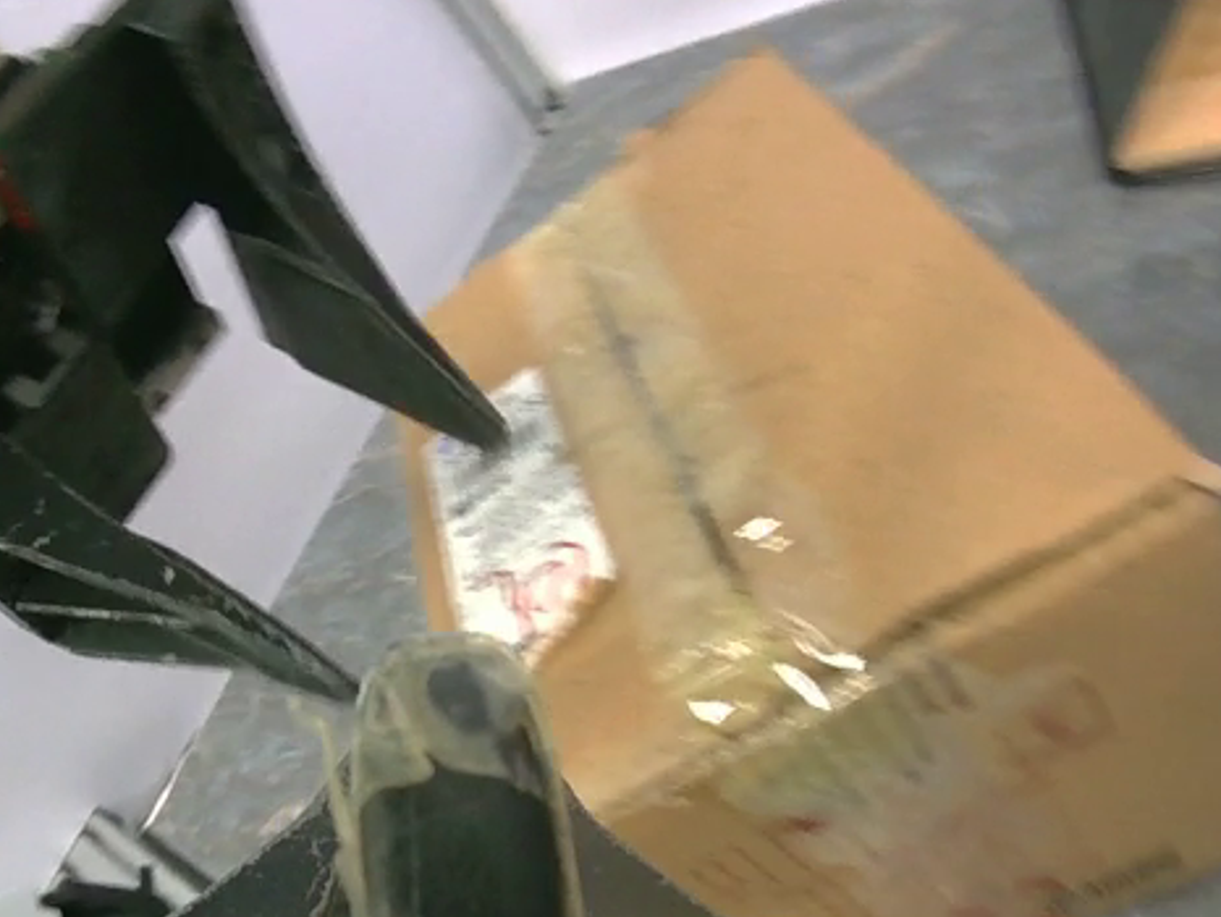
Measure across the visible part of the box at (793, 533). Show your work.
True size ≈ 32.0 cm
Edge pixels: (496, 256), (1173, 887)
Size in the image = √((1173 − 496)² + (887 − 256)²) = 925 px
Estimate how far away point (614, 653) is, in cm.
26.9
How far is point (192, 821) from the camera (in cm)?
69.2
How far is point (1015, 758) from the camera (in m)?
0.246
